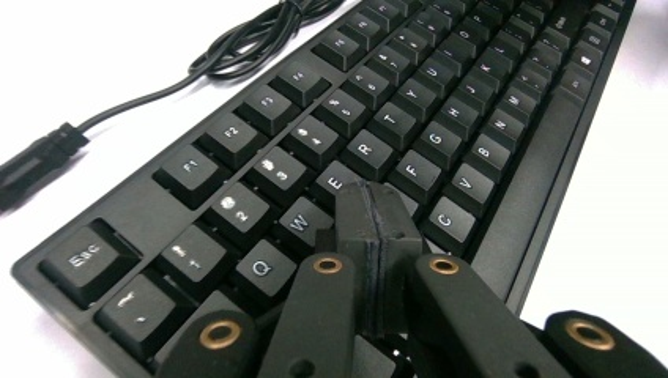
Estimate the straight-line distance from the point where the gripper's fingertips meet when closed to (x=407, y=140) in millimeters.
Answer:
40

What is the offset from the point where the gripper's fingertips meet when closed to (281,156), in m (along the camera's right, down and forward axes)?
(-0.028, -0.019, 0.006)

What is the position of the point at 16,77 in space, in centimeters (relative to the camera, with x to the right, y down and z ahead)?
(-13.4, -4.7, 14.4)

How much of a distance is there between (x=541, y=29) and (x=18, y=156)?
0.259m

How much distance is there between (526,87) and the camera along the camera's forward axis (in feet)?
0.531

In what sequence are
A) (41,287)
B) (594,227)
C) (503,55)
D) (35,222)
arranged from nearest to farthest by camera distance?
(41,287) < (35,222) < (594,227) < (503,55)

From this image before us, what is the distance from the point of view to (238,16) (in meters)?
0.186

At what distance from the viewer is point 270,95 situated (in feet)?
0.429

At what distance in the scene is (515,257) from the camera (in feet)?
0.389

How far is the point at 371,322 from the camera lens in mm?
76

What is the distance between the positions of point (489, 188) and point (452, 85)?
0.183 ft

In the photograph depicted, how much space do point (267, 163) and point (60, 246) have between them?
0.063 m

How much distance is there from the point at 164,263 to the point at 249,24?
122 millimetres

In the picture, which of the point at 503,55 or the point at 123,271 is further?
the point at 503,55

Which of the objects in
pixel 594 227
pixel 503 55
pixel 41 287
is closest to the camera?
pixel 41 287

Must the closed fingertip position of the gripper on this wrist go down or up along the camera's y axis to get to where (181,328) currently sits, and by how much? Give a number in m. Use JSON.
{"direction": "down", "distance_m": 0.029}

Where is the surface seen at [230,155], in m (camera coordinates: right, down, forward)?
(-0.035, -0.012, 0.117)

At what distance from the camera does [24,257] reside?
9.4cm

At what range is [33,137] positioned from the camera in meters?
0.132

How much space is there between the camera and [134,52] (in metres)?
0.161

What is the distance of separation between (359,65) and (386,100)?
2.1 cm

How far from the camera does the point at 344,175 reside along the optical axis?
0.120 m

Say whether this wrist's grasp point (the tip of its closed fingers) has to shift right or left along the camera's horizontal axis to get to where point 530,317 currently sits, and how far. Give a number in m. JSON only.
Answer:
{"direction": "right", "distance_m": 0.060}

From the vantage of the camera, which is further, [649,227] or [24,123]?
[649,227]

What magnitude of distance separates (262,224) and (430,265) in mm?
59

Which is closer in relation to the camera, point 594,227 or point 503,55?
point 594,227

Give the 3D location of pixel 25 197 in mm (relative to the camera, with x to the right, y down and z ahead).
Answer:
(-109, 3, 120)
